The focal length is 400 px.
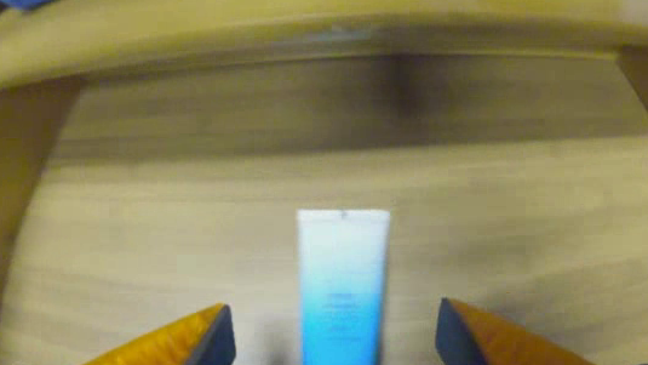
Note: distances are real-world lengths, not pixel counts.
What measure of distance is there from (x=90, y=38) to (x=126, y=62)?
2.9 centimetres

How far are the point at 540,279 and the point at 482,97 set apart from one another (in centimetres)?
16.6

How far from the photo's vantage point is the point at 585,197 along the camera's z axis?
0.757 ft

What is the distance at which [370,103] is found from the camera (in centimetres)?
29.2

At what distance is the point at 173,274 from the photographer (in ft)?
0.74

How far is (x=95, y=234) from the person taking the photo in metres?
0.24

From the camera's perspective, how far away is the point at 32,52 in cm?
15.4

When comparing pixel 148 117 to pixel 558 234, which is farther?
pixel 148 117

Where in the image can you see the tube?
(342, 304)

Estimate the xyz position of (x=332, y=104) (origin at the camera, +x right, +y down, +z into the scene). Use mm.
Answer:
(6, -67, 294)

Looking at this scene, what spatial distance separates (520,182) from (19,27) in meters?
0.35

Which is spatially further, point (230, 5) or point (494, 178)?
point (494, 178)

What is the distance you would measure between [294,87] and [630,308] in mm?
306

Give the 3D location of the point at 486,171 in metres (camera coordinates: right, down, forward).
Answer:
(0.109, -0.008, 0.251)

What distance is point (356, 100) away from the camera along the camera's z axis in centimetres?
29.4

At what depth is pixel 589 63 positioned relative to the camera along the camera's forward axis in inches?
12.11

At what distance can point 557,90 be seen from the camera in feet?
0.95

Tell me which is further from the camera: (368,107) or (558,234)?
(368,107)
